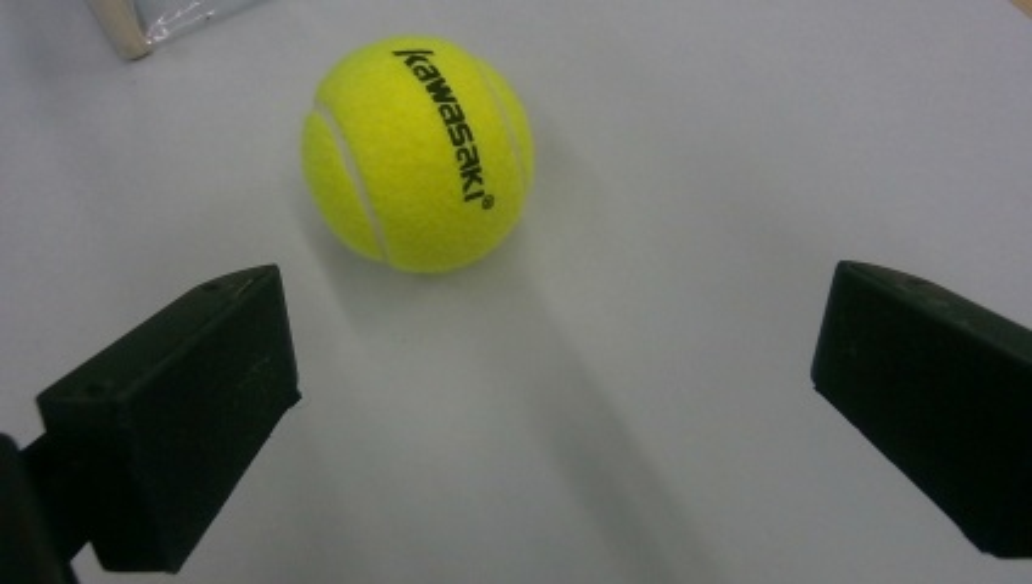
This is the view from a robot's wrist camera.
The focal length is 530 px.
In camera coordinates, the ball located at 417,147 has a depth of 12.7 centimetres.
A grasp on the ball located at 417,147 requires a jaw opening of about 5.9 centimetres.
